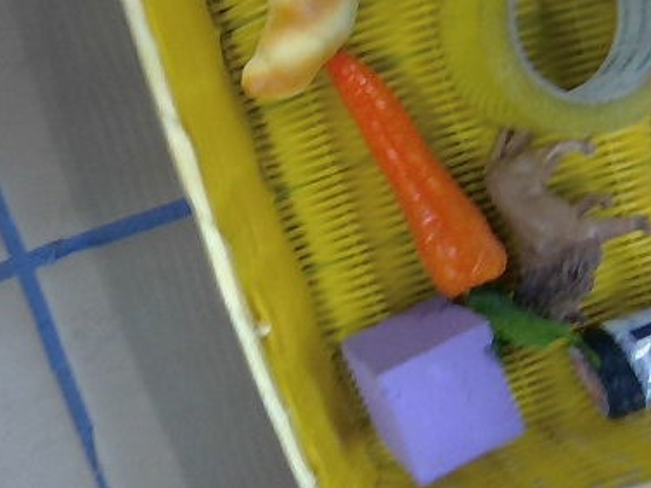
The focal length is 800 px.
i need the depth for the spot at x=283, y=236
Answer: 42.0 centimetres
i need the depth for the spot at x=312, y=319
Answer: 42.3 centimetres
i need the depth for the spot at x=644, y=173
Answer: 44.9 centimetres
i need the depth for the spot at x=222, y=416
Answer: 45.4 centimetres
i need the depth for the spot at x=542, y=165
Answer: 41.8 centimetres
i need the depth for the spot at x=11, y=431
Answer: 43.7 centimetres
